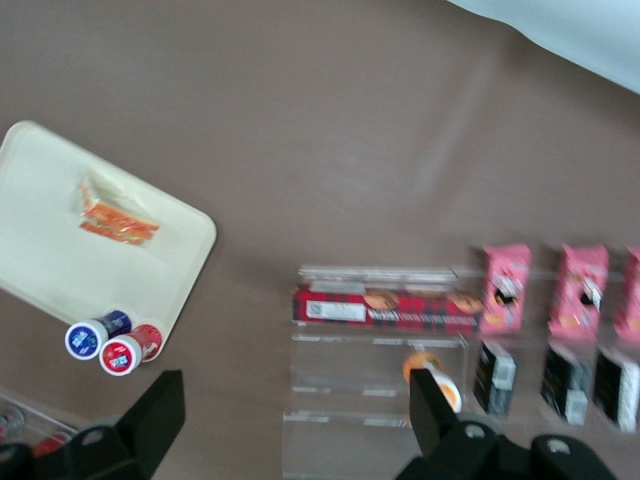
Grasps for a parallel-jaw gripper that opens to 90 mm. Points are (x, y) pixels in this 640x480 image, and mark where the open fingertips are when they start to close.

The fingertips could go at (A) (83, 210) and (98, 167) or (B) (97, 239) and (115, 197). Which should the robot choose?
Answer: B

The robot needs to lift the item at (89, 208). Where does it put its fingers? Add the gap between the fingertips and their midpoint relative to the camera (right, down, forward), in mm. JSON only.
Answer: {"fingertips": [[100, 240], [119, 200]], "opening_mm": 73, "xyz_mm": [-342, -32, 611]}

